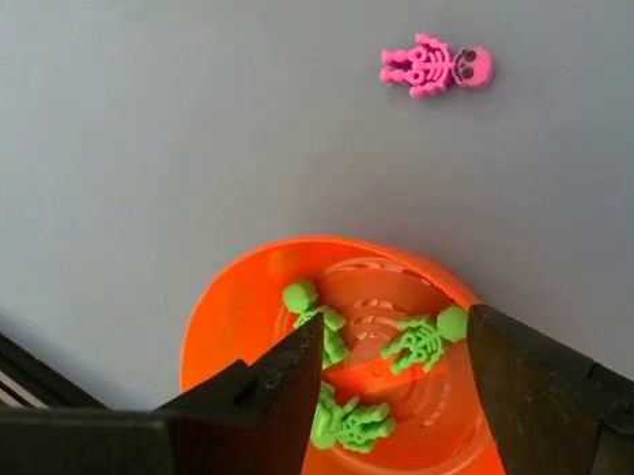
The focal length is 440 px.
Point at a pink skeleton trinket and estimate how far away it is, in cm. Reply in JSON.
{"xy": [422, 66], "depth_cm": 13.7}
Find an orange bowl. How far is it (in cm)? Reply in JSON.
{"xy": [380, 283], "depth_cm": 16.4}
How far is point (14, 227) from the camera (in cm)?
25.7
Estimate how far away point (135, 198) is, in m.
0.213
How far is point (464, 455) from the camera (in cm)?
16.4
